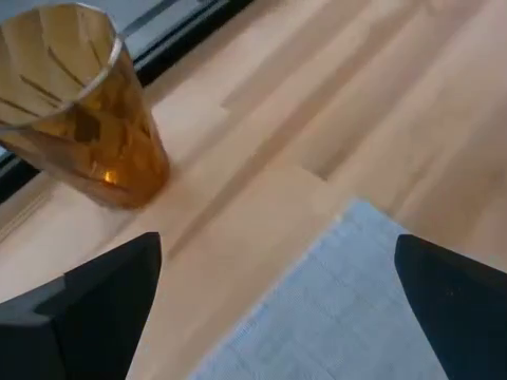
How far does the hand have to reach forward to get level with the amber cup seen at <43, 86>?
Approximately 12.3 cm.

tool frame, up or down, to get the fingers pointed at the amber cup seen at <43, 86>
It's up in the gripper's frame.

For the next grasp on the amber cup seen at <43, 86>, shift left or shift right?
Left for the amber cup seen at <43, 86>.

